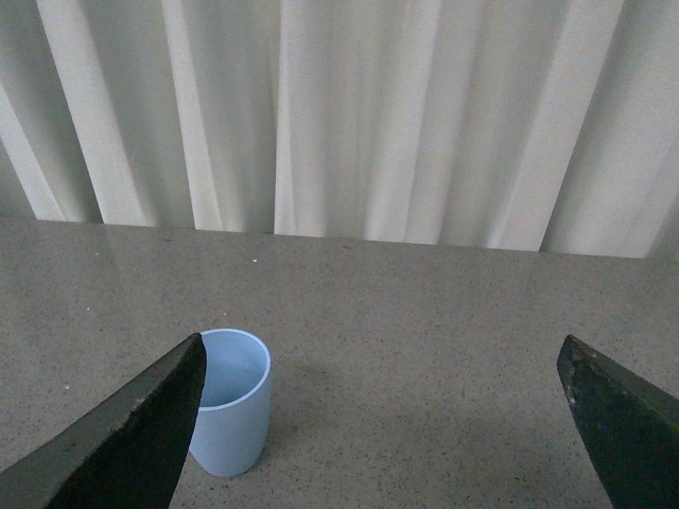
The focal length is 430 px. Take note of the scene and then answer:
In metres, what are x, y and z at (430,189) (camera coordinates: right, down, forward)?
(0.138, -0.108, 0.642)

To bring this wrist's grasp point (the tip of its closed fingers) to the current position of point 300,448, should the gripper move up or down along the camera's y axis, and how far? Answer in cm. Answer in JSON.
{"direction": "down", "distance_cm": 14.2}

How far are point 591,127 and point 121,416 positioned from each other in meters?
0.673

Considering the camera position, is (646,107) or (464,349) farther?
(646,107)

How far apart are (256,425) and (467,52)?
0.490 m

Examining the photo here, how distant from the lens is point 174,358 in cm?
8.7

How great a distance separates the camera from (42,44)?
1.910 ft

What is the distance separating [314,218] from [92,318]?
34.2 cm

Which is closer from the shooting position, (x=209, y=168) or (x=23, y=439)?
(x=23, y=439)

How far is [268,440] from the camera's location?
0.374 metres

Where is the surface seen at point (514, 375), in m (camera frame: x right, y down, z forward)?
(0.185, 0.122, 0.445)

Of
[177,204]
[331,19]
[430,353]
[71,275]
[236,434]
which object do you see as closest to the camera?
[236,434]

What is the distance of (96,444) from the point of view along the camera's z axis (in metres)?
0.064

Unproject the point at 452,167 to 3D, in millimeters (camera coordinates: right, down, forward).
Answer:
(166, -137, 619)

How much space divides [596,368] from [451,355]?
400mm

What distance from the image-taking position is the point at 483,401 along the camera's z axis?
41.4 centimetres

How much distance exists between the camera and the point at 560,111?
54.4cm

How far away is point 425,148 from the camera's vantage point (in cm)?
60.5

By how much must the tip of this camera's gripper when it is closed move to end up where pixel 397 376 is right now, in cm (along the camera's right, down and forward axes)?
(5.2, 10.0, 33.9)

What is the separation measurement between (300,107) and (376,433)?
1.369ft

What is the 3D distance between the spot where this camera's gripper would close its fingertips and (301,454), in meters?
0.300

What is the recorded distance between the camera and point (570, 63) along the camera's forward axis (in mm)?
508

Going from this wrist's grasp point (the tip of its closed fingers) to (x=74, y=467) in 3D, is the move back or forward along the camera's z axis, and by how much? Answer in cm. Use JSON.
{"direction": "back", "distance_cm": 4.2}

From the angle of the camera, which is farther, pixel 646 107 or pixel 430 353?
pixel 646 107

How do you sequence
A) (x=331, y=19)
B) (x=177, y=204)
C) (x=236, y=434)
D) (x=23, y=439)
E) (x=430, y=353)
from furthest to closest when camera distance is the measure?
1. (x=177, y=204)
2. (x=331, y=19)
3. (x=430, y=353)
4. (x=23, y=439)
5. (x=236, y=434)

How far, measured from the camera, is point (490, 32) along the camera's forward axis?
0.519 meters

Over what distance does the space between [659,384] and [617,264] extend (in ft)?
0.873
